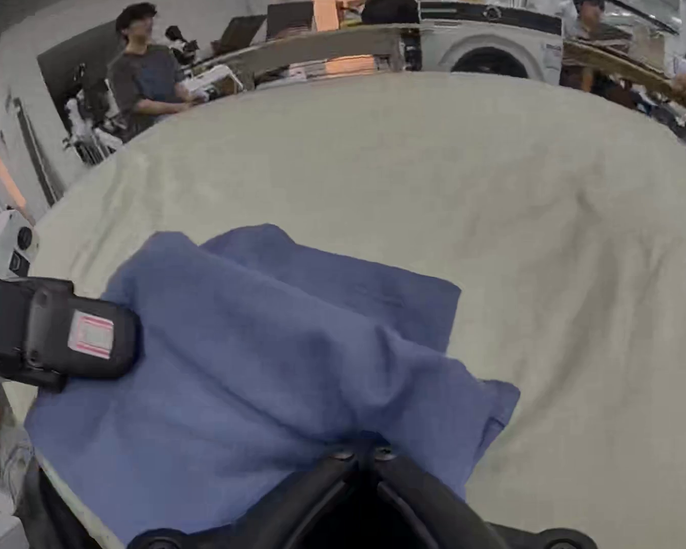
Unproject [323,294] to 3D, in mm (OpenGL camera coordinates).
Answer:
(-9, -9, -132)

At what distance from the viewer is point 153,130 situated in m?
0.945

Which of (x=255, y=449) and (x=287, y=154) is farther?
(x=287, y=154)

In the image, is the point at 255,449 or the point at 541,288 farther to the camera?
the point at 541,288

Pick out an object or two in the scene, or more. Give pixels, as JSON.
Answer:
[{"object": "blue shirt", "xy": [274, 356]}]

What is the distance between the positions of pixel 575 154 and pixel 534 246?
21.7 cm

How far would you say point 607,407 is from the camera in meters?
0.093

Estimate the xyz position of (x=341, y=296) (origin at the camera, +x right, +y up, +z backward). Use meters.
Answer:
(-0.001, -0.010, -0.132)

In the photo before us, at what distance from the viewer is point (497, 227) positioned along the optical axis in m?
0.176

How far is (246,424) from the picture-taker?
0.093 metres

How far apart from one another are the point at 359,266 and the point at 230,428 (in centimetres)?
9.1

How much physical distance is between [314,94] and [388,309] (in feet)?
2.237

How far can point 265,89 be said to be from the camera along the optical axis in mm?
936

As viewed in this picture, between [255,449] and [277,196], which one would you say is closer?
[255,449]

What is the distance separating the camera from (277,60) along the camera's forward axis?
1.080 metres

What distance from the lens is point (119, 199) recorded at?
0.391m

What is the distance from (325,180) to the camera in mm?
255
